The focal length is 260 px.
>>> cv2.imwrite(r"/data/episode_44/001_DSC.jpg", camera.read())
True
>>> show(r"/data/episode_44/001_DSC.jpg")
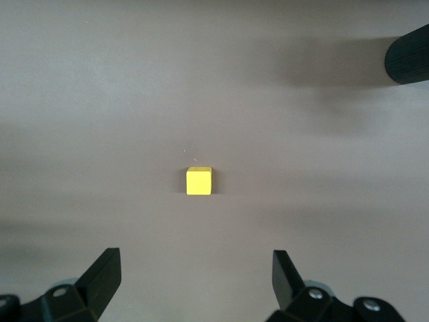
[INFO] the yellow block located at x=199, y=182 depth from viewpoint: 0.530 metres.
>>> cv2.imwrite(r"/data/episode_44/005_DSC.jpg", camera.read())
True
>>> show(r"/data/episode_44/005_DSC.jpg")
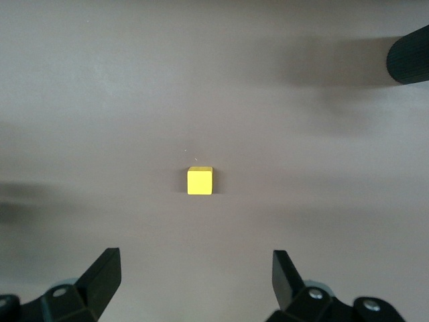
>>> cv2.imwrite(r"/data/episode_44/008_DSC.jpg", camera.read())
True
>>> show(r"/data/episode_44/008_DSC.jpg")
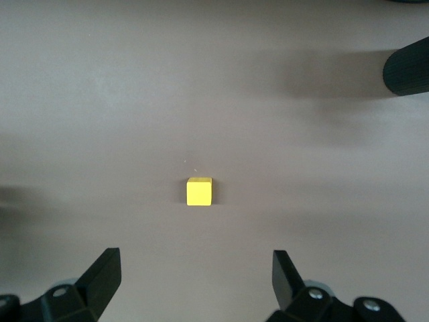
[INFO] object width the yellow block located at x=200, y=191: 0.052 metres.
